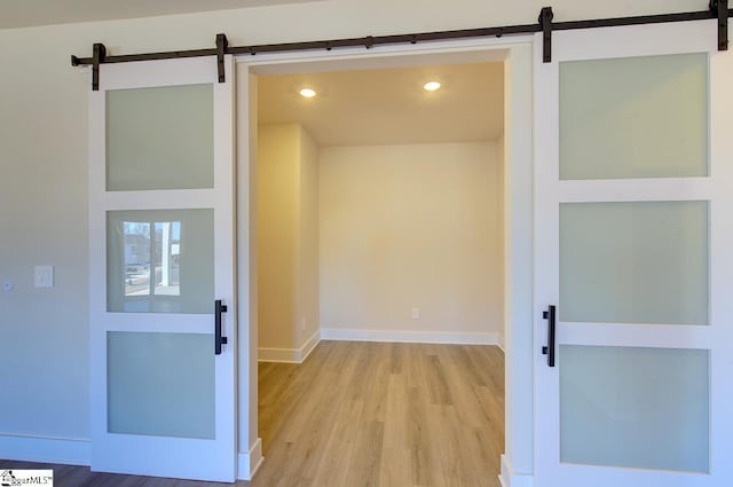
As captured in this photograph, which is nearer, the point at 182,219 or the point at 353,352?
the point at 182,219

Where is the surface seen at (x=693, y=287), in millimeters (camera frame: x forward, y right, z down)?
(1471, 1547, 206)

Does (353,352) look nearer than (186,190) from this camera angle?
No

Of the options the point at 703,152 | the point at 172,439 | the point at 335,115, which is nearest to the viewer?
the point at 703,152

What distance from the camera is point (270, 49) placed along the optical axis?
5.49 feet

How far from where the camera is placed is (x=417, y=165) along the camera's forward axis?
4.13 meters

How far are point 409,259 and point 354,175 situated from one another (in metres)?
1.35

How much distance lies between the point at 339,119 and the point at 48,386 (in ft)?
9.98

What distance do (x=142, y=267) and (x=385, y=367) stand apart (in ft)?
8.02

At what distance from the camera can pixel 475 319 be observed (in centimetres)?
408

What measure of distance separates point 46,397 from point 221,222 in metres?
1.57

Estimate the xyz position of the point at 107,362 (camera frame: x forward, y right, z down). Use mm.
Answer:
(1789, -1493, 686)

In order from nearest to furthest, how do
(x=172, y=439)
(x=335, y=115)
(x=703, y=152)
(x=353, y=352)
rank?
(x=703, y=152)
(x=172, y=439)
(x=335, y=115)
(x=353, y=352)

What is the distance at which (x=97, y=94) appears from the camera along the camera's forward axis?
1.78 metres

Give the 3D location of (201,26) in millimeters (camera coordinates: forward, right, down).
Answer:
(1736, -925, -1209)

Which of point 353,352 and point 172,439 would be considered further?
point 353,352

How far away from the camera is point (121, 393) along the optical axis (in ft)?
5.86

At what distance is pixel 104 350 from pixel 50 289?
54cm

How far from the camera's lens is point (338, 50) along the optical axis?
166cm

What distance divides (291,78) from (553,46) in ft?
5.77

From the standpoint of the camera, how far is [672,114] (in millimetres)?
1476

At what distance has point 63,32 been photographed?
1.84 metres

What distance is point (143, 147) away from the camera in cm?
177
